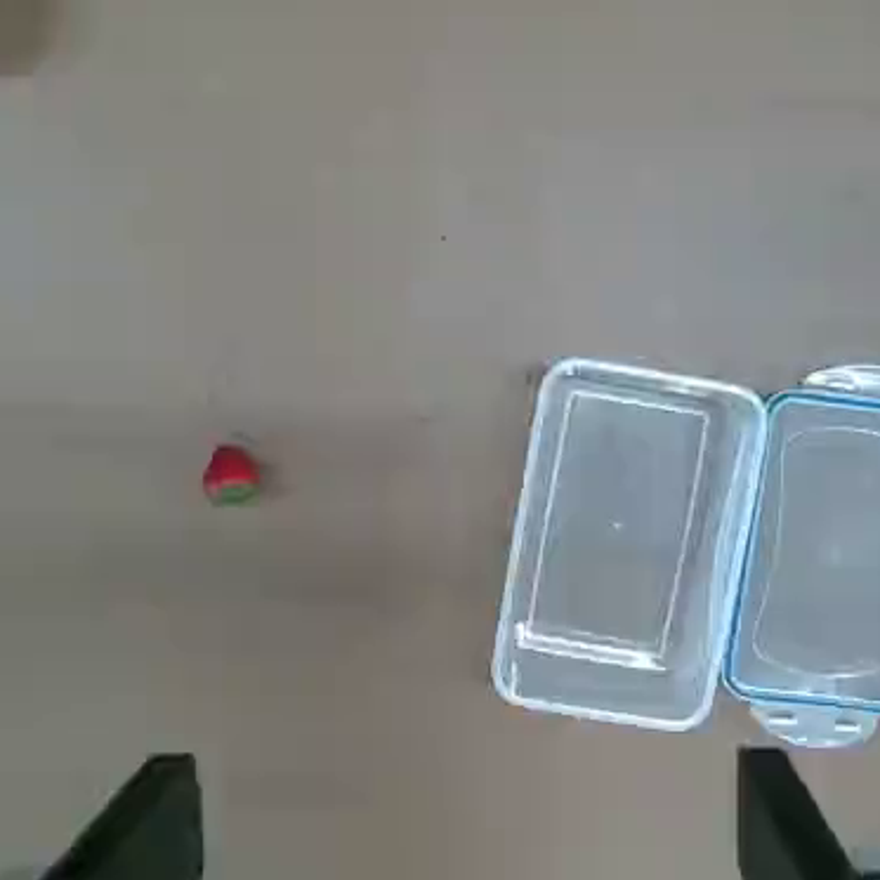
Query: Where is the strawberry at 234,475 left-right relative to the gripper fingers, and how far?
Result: 6.8 in to the left
